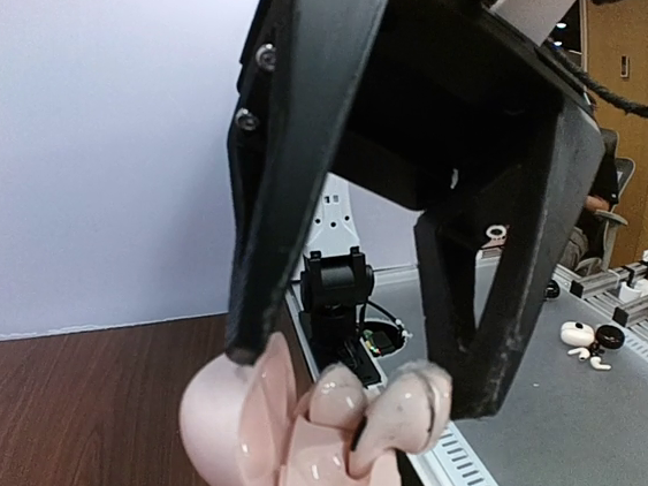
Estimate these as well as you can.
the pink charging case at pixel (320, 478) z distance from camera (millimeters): 58
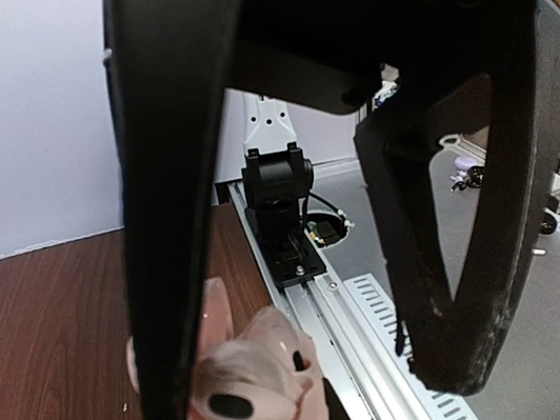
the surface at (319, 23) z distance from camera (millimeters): 76
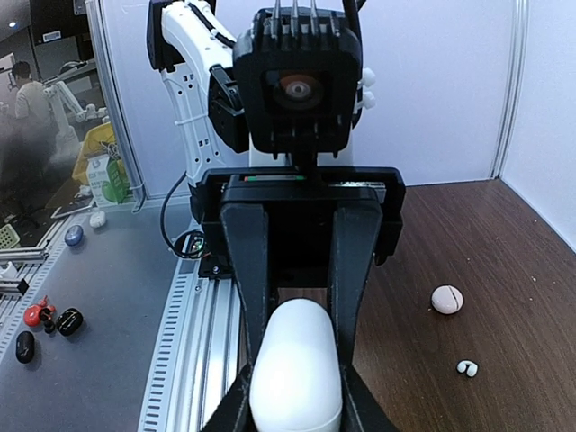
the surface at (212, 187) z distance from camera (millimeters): 146
